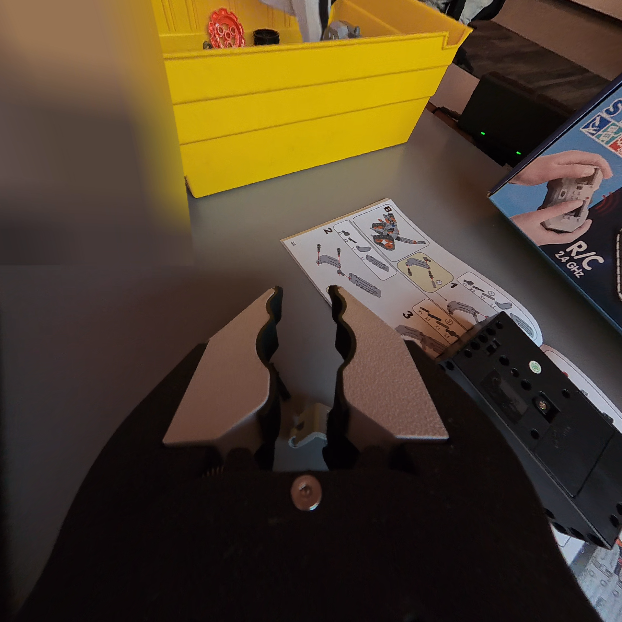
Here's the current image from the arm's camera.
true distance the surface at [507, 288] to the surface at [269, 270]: 203 mm
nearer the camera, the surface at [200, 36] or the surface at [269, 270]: The surface at [269, 270]
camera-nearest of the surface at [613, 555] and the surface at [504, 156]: The surface at [613, 555]
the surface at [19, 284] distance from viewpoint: 176 mm
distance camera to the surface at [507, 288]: 224 mm
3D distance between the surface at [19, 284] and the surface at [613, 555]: 387 mm
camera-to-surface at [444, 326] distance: 188 mm
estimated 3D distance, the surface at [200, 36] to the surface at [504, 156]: 389 mm
